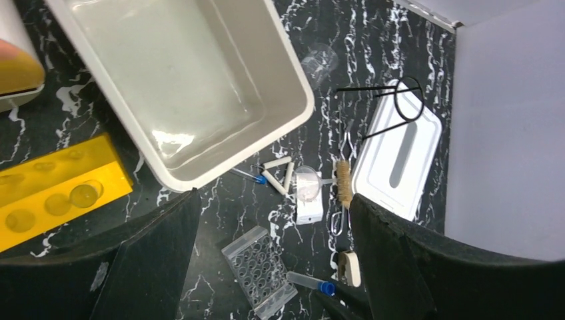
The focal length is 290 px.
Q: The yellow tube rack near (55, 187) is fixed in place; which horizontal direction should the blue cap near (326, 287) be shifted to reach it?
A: Left
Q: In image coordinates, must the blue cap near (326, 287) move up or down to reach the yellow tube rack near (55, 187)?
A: Up
